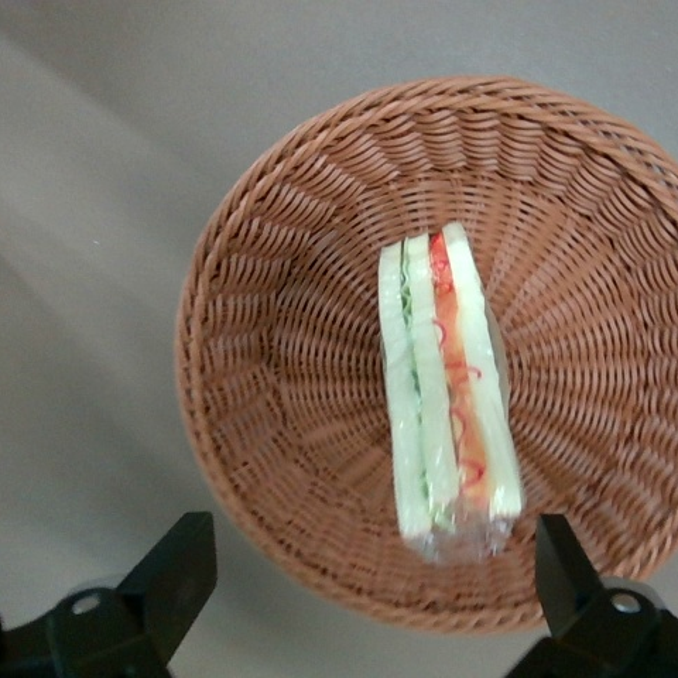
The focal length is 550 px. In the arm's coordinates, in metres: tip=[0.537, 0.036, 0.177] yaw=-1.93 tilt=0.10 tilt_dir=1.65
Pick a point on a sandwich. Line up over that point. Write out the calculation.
Sandwich: pixel (448, 393)
Going straight down, the gripper lands at: (405, 437)
Offset right in the picture: about 0.017 m
Offset up in the picture: about 0.017 m
Picture right, in the arm's axes = (cos(yaw), sin(yaw)) = (cos(-1.93), sin(-1.93)) = (-0.352, -0.936)
Picture up, in the arm's axes = (-sin(yaw), cos(yaw)) = (0.936, -0.352)
Move = offset right * picture right + offset up * picture up = 0.017 * (-0.352, -0.936) + 0.017 * (0.936, -0.352) = (0.010, -0.022) m
New position = tip + move = (0.537, 0.036) + (0.010, -0.022) = (0.547, 0.014) m
Distance to move = sqrt(0.010^2 + (-0.022)^2) = 0.024 m
Lined up already (within 0.02 m)? 0.024 >= 0.02, so no
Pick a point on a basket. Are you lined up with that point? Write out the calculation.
Basket: pixel (304, 240)
Going straight down, the gripper lands at: (405, 437)
Offset right in the picture: about -0.068 m
Offset up in the picture: about 0.080 m
Picture right, in the arm's axes = (cos(yaw), sin(yaw)) = (cos(-1.93), sin(-1.93)) = (-0.352, -0.936)
Picture up, in the arm's axes = (-sin(yaw), cos(yaw)) = (0.936, -0.352)
Move = offset right * picture right + offset up * picture up = -0.068 * (-0.352, -0.936) + 0.080 * (0.936, -0.352) = (0.099, 0.035) m
New position = tip + move = (0.537, 0.036) + (0.099, 0.035) = (0.636, 0.071) m
Distance to move = sqrt(0.099^2 + 0.035^2) = 0.105 m
Lined up (within 0.02 m)? 0.105 >= 0.02, so no
